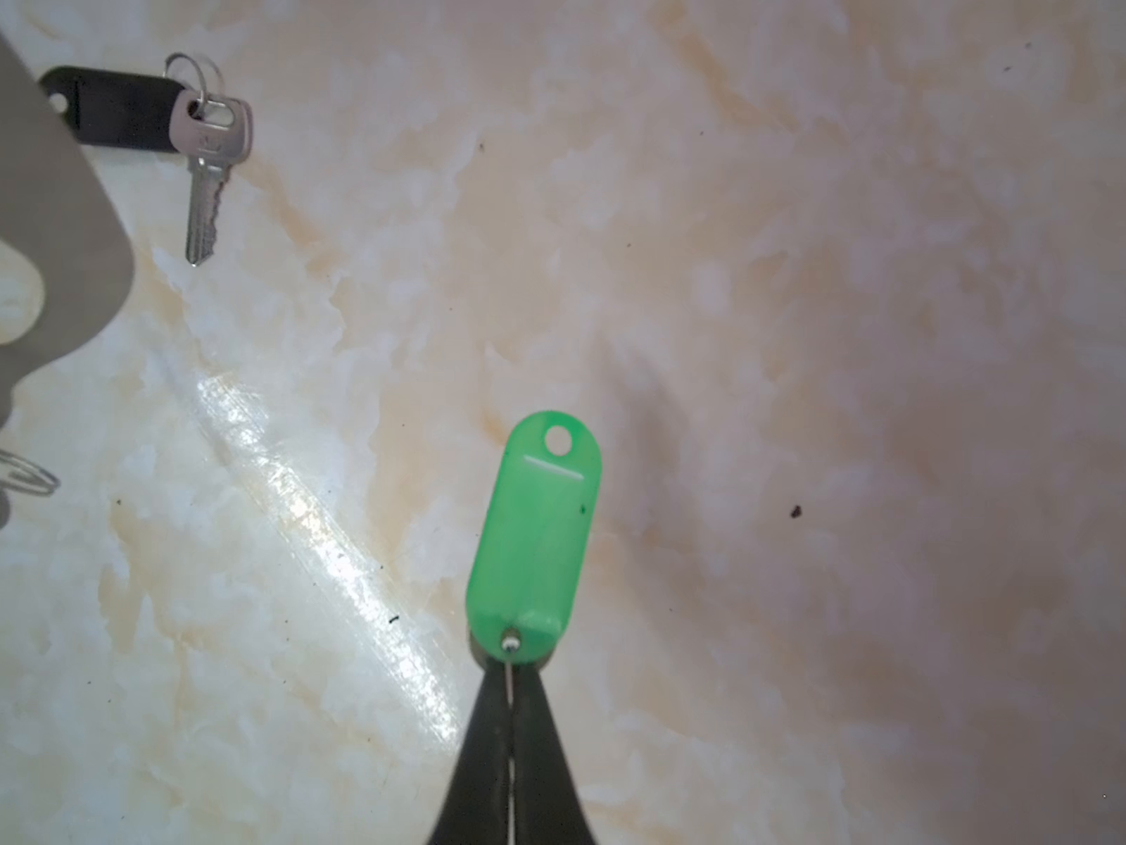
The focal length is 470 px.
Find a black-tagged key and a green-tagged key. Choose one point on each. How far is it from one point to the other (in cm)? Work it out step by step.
Black-tagged key: pixel (119, 107), depth ≈ 15.4 cm
Green-tagged key: pixel (537, 523), depth ≈ 9.6 cm
Gap in the image plane ≈ 17.6 cm
Depth gap = 15.4 - 9.6 = 5.8 cm
Straight-line distance = √(gap in the image plane² + depth gap²) = √(17.6² + 5.8²) = 18.5 cm
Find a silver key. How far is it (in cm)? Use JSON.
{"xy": [213, 145], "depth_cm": 16.0}
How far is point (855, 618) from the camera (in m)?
0.162
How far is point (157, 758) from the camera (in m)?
0.168
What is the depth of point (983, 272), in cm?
15.8
